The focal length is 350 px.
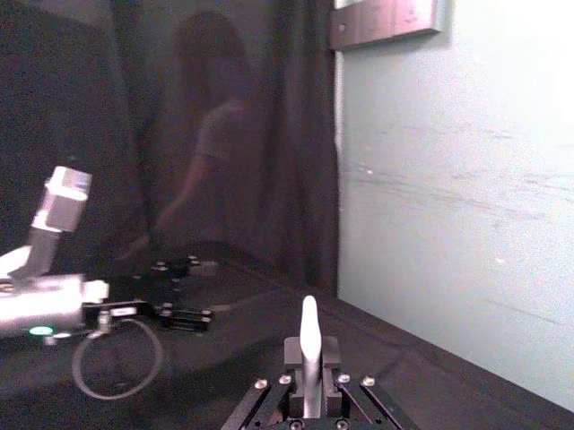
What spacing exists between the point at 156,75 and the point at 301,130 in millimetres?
364

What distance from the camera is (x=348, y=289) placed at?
3.330ft

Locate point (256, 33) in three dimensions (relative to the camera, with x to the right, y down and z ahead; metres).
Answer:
(-0.070, -0.429, 0.826)

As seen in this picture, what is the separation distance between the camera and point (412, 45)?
0.748 metres

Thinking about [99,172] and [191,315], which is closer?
[191,315]

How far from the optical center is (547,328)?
25.58 inches

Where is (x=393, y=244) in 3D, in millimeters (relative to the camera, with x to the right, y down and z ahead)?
(264, 71, 875)

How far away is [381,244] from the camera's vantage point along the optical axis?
901mm

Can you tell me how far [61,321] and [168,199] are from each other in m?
0.527

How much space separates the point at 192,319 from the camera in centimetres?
37.9

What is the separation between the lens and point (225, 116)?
0.855 meters

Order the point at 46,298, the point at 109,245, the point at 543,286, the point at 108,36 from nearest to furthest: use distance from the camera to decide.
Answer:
the point at 46,298
the point at 543,286
the point at 108,36
the point at 109,245

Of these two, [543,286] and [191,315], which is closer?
[191,315]

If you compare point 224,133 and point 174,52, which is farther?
point 224,133

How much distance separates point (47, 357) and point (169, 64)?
0.604 m

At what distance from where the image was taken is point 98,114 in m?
0.720

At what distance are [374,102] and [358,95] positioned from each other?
52mm

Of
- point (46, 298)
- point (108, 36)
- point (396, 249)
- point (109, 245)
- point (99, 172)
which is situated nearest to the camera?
point (46, 298)

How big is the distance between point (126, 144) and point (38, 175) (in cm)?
17.7

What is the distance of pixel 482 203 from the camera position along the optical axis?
697 millimetres

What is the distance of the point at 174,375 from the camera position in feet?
1.441

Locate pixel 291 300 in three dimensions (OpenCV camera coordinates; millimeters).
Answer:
(8, 149, 617)

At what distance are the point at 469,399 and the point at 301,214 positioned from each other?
2.100 ft
